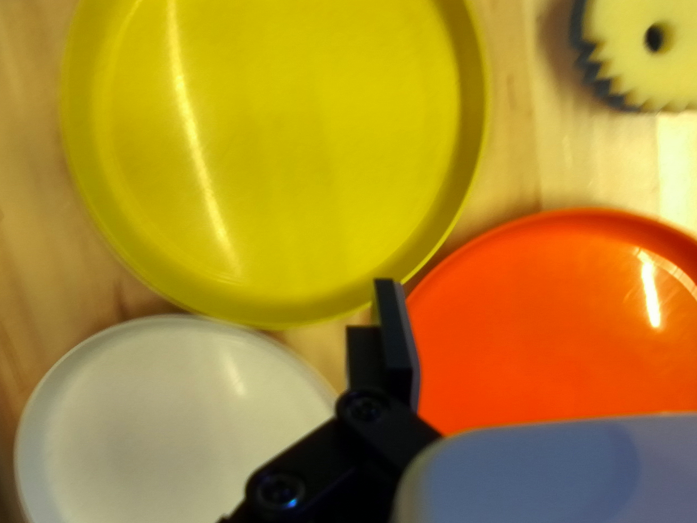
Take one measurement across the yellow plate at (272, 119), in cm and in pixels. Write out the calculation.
Physical span ~ 24.7 cm
Edges: (71, 164), (476, 164)
Apparent span = 476 - 71 = 405 px
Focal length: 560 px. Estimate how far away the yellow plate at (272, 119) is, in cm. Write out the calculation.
Distance = focal length * physical span / apparent span = 560 * 24.7 / 405 = 34.2 cm
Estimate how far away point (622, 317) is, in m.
0.365
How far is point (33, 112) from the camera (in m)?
0.359
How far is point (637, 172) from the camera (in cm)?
34.1
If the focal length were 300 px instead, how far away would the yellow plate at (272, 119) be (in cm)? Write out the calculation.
Distance = focal length * physical span / apparent span = 300 * 24.7 / 405 = 18.3 cm
